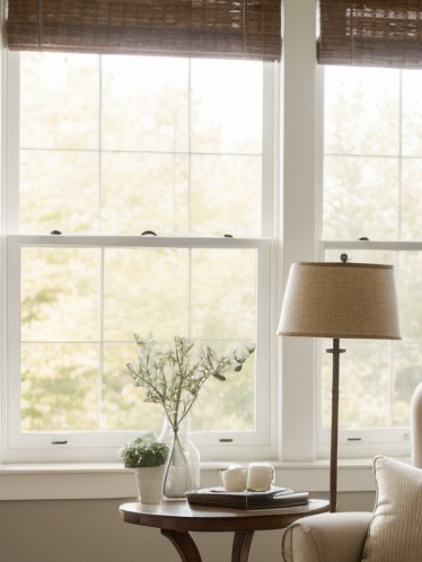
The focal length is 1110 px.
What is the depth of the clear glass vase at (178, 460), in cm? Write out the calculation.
Opposite edges: (181, 424), (185, 497)
True span ≈ 22.1 cm
Span in the image = √((185 - 181)² + (497 - 424)²) = 73 px
Depth = focal length × true span / span in the image = 1110 × 22.1 / 73 = 336.0 cm
